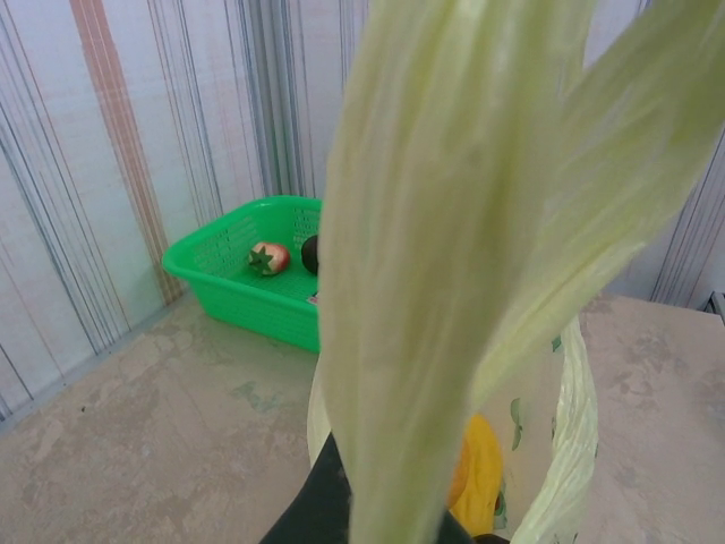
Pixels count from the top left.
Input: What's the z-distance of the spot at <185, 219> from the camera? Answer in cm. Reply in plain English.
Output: The spot at <185, 219> appears at a camera distance of 68.7cm.
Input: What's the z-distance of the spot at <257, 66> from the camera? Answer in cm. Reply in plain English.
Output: The spot at <257, 66> appears at a camera distance of 75.0cm.
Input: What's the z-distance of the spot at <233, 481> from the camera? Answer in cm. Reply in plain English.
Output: The spot at <233, 481> appears at a camera distance of 40.0cm.
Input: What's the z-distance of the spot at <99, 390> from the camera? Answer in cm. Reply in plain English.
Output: The spot at <99, 390> appears at a camera distance of 50.2cm.
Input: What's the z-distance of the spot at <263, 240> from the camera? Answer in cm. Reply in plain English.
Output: The spot at <263, 240> appears at a camera distance of 73.7cm.
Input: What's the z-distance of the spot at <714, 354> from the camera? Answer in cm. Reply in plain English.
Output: The spot at <714, 354> appears at a camera distance of 52.4cm.
